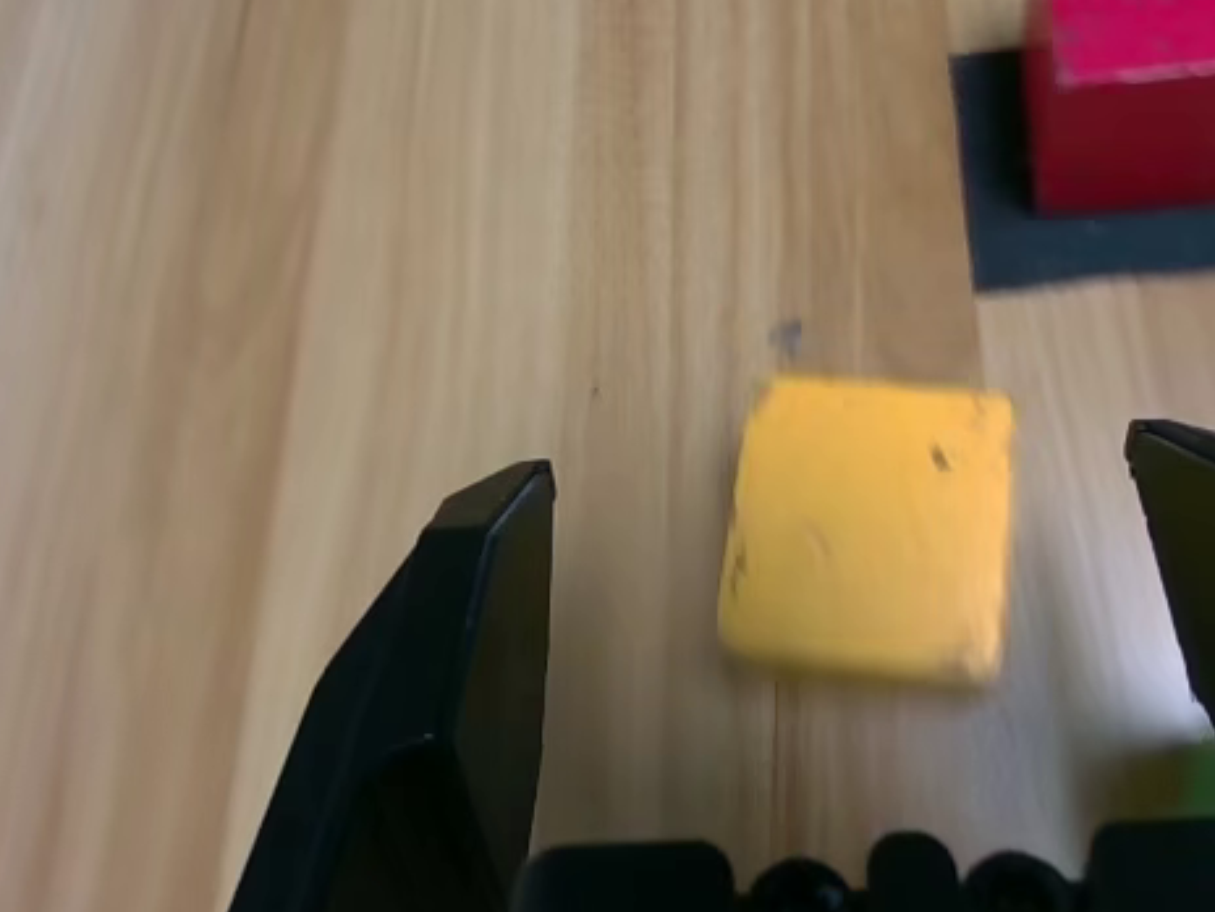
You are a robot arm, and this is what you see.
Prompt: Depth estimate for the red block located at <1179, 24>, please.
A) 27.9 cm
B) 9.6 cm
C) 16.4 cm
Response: C)

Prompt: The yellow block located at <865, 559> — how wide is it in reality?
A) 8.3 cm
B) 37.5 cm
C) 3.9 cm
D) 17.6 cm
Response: C)

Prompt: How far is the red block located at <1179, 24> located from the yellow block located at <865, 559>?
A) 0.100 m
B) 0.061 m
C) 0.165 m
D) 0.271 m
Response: A)

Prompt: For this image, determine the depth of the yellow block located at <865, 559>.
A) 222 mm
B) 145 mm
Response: B)

